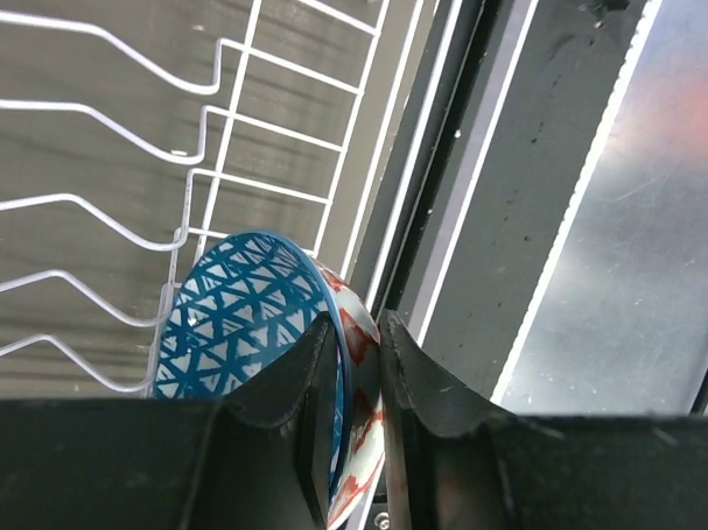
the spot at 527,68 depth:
30 cm.
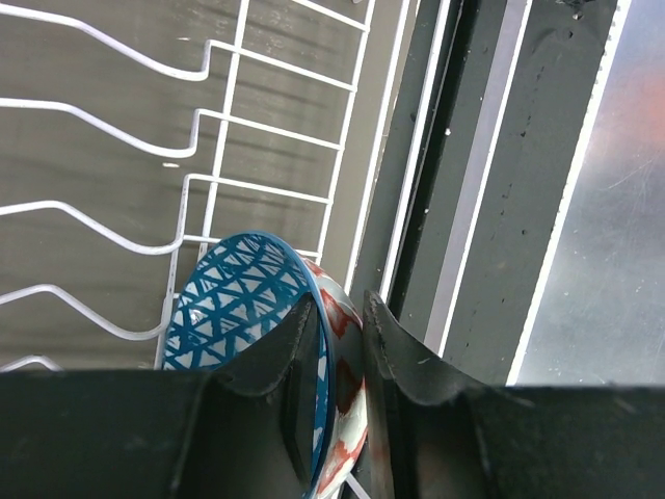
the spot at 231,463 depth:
4 cm.
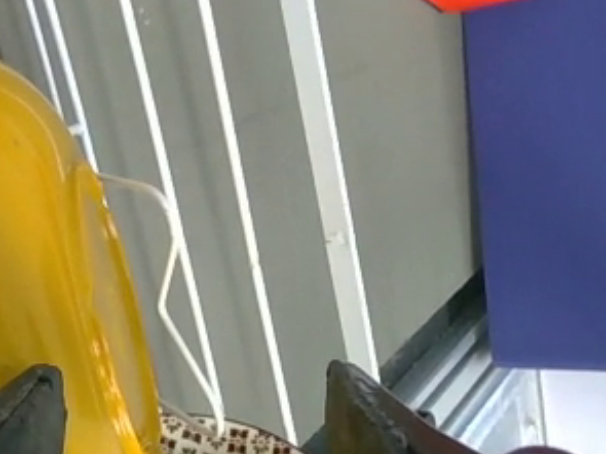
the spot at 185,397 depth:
36 cm.
